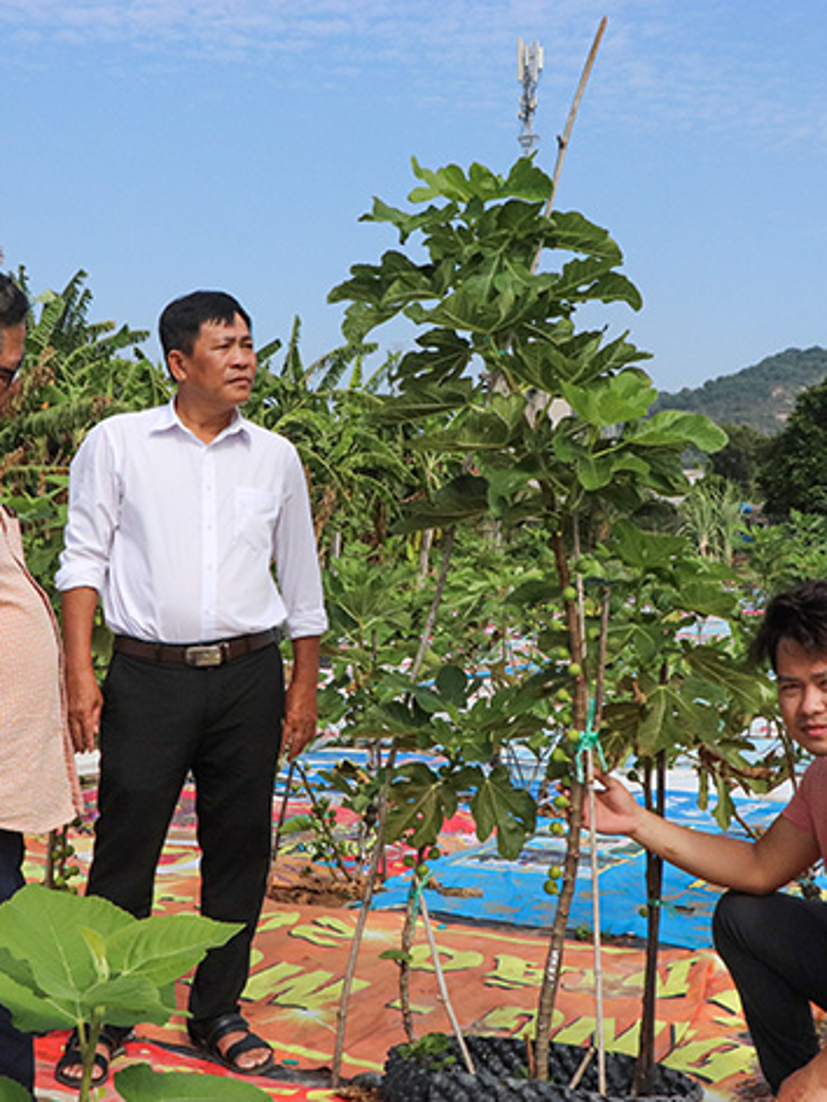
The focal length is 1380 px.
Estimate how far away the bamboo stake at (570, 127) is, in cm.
257.2
